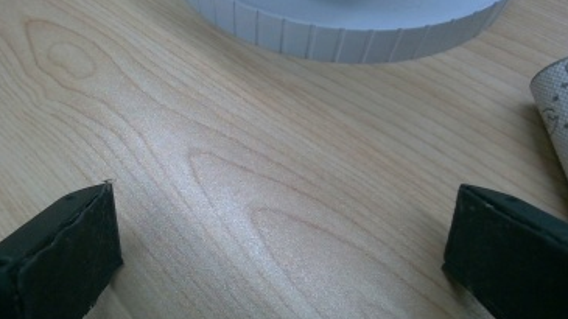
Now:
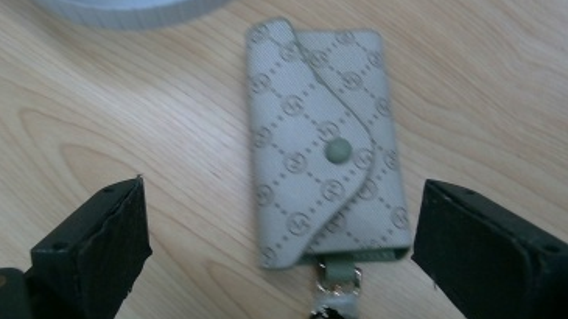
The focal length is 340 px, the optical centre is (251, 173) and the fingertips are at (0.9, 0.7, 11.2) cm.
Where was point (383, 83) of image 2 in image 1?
out of view
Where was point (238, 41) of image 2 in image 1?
[497, 86]
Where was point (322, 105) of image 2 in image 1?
out of view
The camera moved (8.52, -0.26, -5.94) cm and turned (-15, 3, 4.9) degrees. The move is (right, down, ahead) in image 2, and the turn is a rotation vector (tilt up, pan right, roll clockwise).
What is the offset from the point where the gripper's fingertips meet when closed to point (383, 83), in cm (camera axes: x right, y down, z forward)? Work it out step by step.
Match in image 1: out of view, so can't triangulate
Estimated depth ≈ 15.1 cm
Right of the camera = (x - centre x) · depth / focal length = (383 - 251) · 15.1 / 340 = 5.9 cm
Down from the camera = (y - centre y) · depth / focal length = (83 - 173) · 15.1 / 340 = -4.0 cm
From the fingertips = (right, down, depth) - fingertips = (5.9, -4.0, 15.1) - (0.9, 0.7, 11.2) = (5.0, -4.7, 3.9) cm
Between the fingers? no
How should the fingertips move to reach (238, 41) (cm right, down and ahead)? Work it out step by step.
Match in image 1: (497, 86)
Lens distortion: small
Without the rotation = (497, 86) rotated by (15, -3, -4.9) degrees = (485, -35)
Parallax in x = 485 - 238 = 247 px
Pixels from centre = 485 - 251 = 234 px
Depth = (focal length · move right - pixels from centre · move ahead) / parallax = (340 · 8.52 - 234 · (-5.94)) / 247 = (2896.8 - (-1389.96)) / 247 = 4286.76 / 247 = 17.4 cm
Right of the camera = (x - centre x) · depth / focal length = (238 - 251) · 17.4 / 340 = -0.7 cm
Down from the camera = (y - centre y) · depth / focal length = (41 - 173) · 17.4 / 340 = -6.8 cm
From the fingertips = (right, down, depth) - fingertips = (-0.7, -6.8, 17.4) - (0.9, 0.7, 11.2) = (-1.6, -7.5, 6.2) cm
Between the fingers? no
